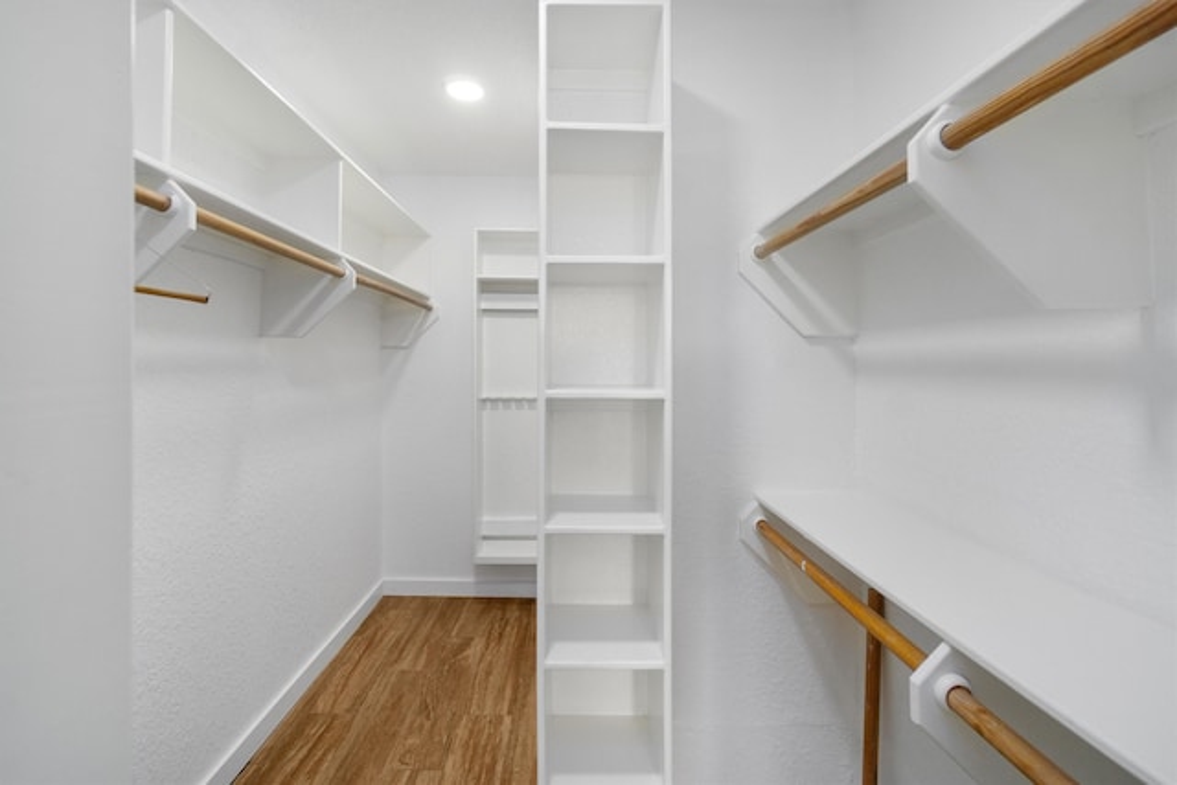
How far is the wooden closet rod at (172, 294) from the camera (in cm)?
116.2
